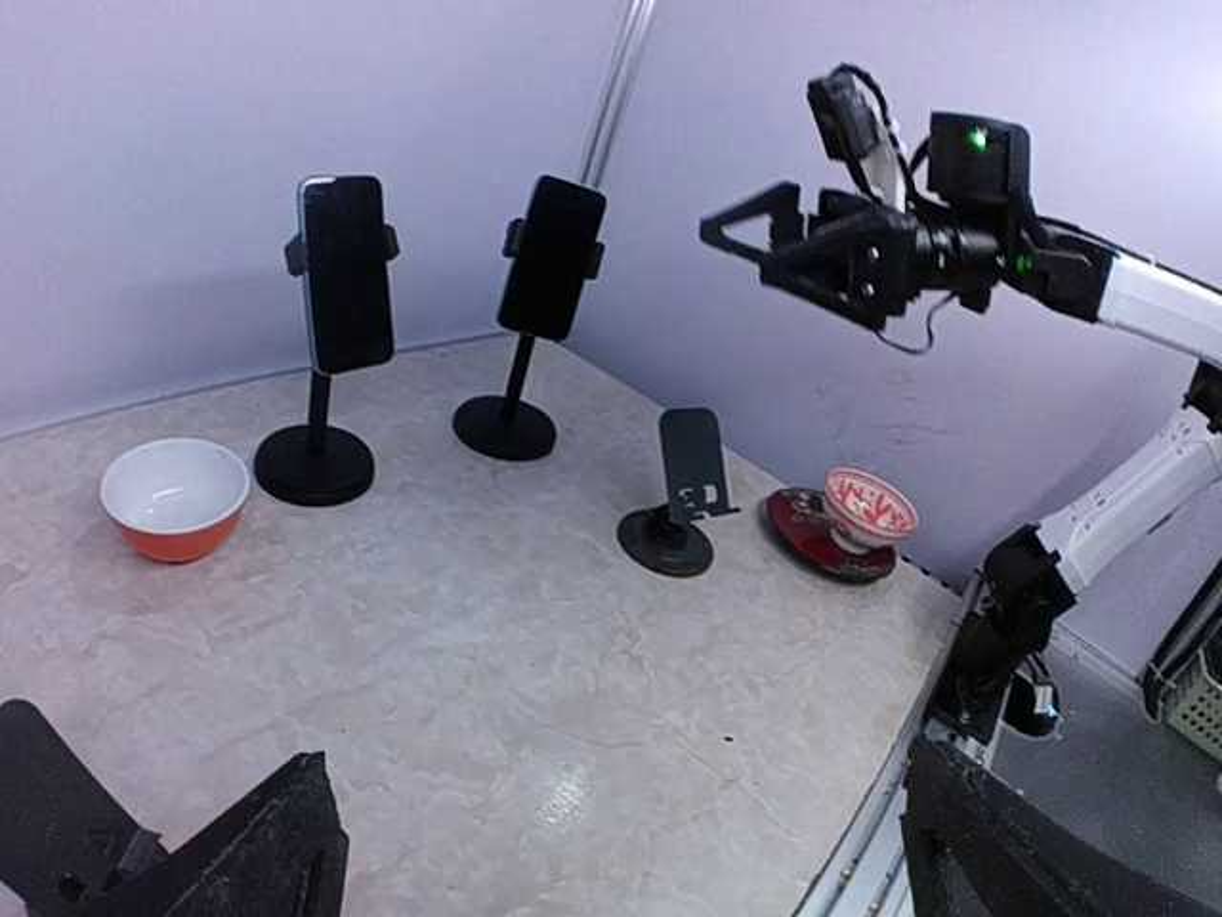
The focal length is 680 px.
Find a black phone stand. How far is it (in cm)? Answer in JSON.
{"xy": [316, 463], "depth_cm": 55.9}
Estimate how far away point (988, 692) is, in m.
0.535
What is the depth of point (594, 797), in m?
0.382
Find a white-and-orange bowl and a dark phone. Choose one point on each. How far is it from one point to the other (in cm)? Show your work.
White-and-orange bowl: at (176, 495), depth ≈ 45.3 cm
Dark phone: at (562, 224), depth ≈ 57.9 cm
Difference across the image ≈ 38.1 cm
Depth difference = 57.9 - 45.3 = 12.6 cm
Distance = √(difference across the image² + depth difference²) = √(38.1² + 12.6²) = 40.1 cm
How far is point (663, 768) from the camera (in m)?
0.415
